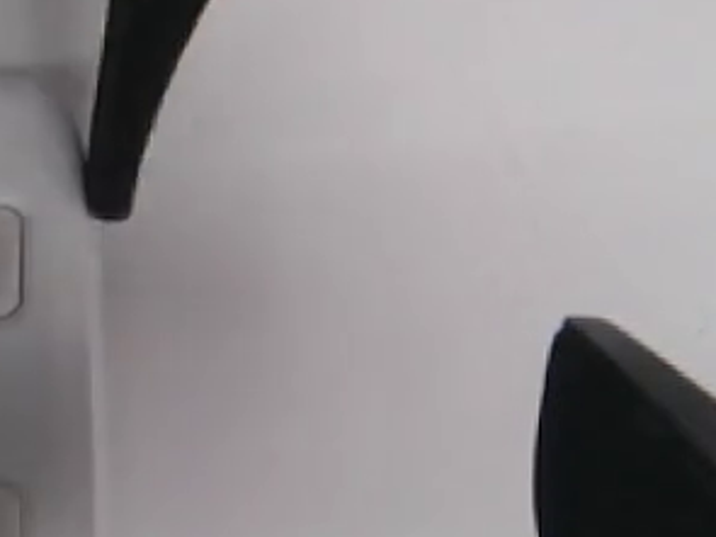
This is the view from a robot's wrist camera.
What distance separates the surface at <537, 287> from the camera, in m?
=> 0.214 metres
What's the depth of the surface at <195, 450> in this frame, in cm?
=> 19.7 centimetres
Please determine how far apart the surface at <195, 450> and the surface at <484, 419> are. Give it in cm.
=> 4.8 centimetres
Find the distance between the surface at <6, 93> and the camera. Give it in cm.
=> 18.4 centimetres
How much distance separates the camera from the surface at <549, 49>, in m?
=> 0.227 metres
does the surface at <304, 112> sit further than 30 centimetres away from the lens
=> no
